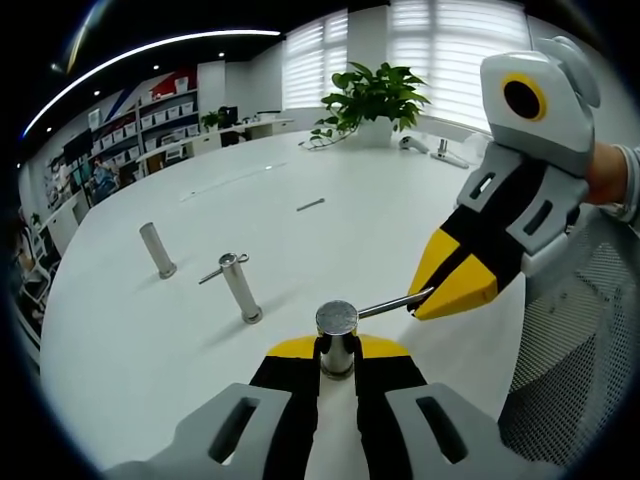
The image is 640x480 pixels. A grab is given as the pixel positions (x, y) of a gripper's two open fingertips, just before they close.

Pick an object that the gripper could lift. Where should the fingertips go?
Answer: [[192, 305], [278, 279]]

